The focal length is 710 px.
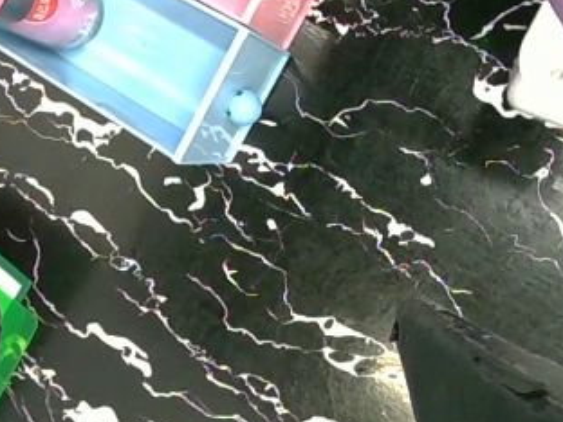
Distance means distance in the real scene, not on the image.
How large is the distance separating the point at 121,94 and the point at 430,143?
7.33 inches

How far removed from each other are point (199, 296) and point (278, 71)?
0.468 feet

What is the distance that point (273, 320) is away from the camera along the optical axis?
41.6cm

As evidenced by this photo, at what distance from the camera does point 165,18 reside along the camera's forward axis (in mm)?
427

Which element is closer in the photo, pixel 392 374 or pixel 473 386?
pixel 473 386

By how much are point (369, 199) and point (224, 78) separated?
0.113m

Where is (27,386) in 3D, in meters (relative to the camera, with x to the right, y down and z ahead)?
(-0.171, 0.119, 0.457)

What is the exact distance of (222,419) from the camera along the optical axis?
42.4cm

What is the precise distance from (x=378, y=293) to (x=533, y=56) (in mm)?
185

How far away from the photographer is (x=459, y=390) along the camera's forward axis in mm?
118

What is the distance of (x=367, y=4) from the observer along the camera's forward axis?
1.319 feet

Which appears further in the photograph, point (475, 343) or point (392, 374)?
point (392, 374)

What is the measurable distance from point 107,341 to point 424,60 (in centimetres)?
25.6

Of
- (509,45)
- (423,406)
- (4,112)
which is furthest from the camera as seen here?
(4,112)

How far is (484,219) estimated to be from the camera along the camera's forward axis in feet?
1.272

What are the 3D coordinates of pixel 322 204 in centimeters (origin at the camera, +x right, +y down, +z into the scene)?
(2.2, -0.3, 40.9)

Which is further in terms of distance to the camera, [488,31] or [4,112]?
[4,112]

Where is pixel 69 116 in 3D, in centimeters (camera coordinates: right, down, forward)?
(-13.8, -6.2, 44.8)

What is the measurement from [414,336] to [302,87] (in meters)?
0.286

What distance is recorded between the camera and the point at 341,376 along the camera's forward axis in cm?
40.6

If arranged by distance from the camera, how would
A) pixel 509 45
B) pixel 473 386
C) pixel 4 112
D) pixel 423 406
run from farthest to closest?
pixel 4 112 → pixel 509 45 → pixel 423 406 → pixel 473 386

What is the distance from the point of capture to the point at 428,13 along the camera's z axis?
0.394m

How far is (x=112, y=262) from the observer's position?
44.1cm
